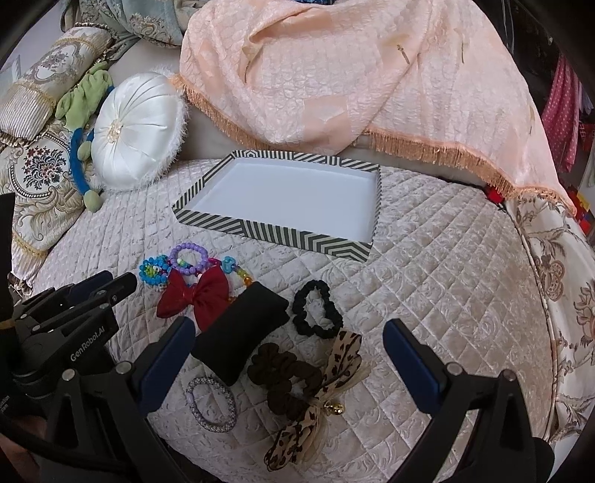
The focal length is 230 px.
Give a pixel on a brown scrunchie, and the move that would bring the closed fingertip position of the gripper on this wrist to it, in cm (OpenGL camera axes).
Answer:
(283,375), offset (-0.5, -7.3, -5.6)

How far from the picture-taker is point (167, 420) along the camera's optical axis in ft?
0.557

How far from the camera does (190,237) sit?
0.358 m

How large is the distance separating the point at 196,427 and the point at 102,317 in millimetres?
158

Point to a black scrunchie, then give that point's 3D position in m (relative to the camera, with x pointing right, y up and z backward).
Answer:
[314, 331], at (0.028, -0.079, -0.224)

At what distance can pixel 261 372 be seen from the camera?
0.193 m

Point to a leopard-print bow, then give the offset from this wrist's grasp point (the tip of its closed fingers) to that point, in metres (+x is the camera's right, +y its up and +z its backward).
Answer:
(335, 372), offset (0.040, -0.066, -0.047)

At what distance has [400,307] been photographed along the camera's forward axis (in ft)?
0.797

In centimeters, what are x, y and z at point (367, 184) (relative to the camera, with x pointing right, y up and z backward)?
(15.6, 13.6, -41.2)

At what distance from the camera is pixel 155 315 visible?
25.7 centimetres

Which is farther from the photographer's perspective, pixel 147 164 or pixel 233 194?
pixel 147 164

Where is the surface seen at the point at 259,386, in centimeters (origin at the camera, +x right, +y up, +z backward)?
(-2.7, -13.1, -19.6)

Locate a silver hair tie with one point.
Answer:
[208,425]

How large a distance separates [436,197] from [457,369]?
1.408 ft

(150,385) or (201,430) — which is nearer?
(150,385)

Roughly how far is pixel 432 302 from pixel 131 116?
2.488 feet

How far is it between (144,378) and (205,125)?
66.3 cm

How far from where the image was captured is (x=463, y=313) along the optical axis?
0.220m

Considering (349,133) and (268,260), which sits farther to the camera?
(349,133)

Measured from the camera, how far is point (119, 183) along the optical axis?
495 millimetres

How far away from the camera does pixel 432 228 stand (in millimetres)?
325
